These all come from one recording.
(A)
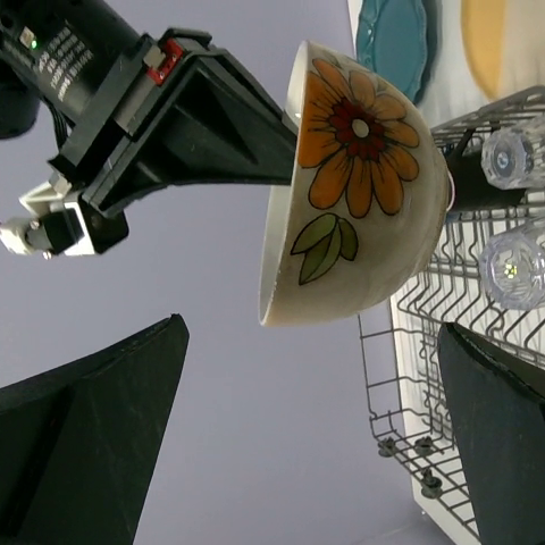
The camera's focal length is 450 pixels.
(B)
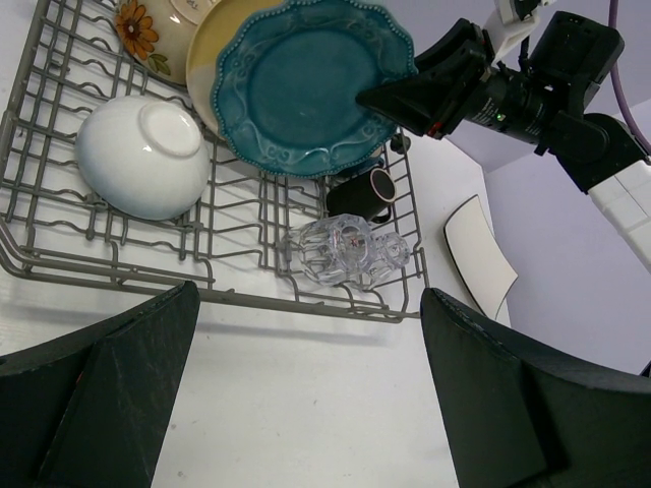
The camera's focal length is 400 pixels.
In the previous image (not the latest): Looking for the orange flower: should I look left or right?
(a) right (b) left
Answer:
(a) right
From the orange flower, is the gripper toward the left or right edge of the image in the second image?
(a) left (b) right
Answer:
(b) right
